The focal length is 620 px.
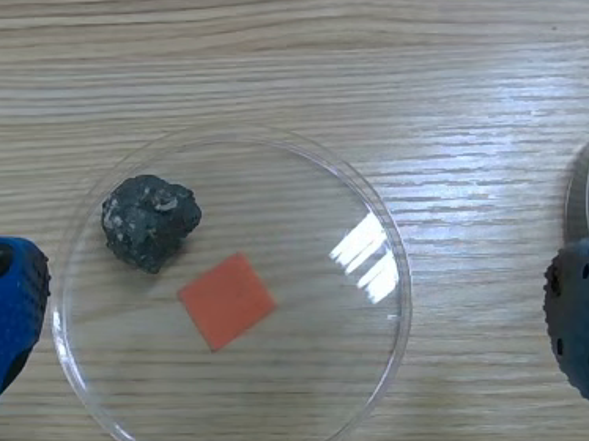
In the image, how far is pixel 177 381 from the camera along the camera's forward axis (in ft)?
0.519

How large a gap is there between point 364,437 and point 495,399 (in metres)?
0.035

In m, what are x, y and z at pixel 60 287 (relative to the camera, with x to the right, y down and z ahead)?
(-0.064, 0.018, 0.165)

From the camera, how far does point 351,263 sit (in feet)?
0.563

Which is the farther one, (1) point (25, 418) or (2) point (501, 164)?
(2) point (501, 164)

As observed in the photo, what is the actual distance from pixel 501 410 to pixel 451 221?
52mm

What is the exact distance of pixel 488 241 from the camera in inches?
6.91

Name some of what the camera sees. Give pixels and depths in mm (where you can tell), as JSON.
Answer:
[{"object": "clear petri dish", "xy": [363, 396]}, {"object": "dark mineral", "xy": [150, 221], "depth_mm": 151}]

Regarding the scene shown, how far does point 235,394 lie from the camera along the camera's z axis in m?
0.158

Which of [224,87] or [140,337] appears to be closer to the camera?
[140,337]

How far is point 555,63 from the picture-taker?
7.70 inches

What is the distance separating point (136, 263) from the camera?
15.9 centimetres

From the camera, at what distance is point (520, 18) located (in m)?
0.200

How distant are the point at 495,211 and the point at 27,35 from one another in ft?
0.494

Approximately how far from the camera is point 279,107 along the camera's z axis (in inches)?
7.34

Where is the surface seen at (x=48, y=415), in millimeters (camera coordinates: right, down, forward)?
(-64, 51, 154)

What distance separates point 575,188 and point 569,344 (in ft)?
0.285
